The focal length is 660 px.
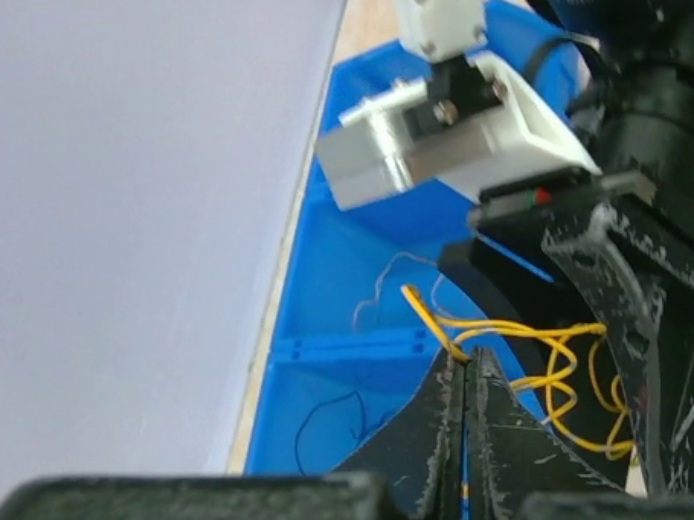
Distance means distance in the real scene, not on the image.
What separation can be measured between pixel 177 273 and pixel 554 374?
0.620 meters

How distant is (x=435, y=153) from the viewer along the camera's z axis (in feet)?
0.595

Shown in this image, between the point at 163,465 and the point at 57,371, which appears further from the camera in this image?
the point at 163,465

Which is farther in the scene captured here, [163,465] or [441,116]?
[163,465]

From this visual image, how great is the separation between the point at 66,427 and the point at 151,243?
0.207 m

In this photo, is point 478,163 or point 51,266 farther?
point 51,266

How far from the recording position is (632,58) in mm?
223

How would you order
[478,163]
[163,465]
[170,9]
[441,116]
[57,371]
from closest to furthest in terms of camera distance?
[441,116], [478,163], [57,371], [163,465], [170,9]

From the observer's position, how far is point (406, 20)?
0.168 metres

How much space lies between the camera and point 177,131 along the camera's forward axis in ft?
2.643

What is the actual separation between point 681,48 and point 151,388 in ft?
2.179

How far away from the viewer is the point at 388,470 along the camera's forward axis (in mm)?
81

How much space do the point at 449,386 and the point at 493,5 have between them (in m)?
0.514

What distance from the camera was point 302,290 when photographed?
24.20 inches

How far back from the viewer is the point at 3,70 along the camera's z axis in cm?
68.9

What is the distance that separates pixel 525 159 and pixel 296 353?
1.322 feet

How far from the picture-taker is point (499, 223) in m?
0.208

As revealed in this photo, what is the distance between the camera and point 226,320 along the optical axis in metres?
0.825

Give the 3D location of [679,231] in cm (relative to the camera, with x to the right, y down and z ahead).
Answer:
(10.2, -0.9, 18.9)

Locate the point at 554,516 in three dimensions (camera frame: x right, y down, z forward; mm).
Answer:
(10, 13, 31)

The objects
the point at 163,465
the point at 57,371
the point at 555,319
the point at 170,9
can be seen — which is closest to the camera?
the point at 555,319

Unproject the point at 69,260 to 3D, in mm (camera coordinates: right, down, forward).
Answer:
(-270, 1, 712)
